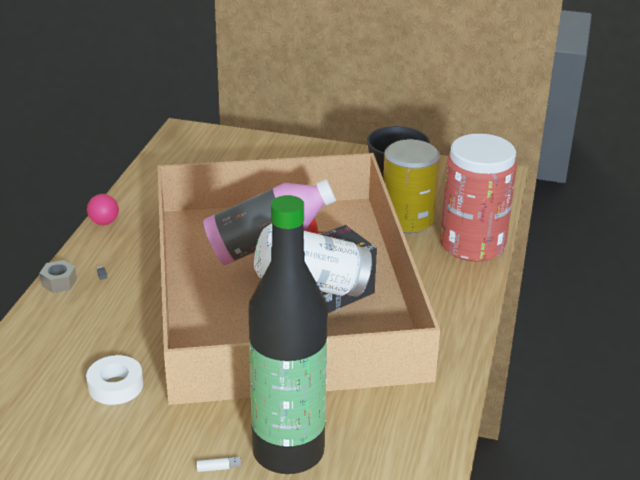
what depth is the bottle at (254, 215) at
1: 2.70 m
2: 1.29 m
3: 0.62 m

2

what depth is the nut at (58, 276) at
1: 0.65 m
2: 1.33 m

2

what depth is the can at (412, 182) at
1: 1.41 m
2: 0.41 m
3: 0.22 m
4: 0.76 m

1

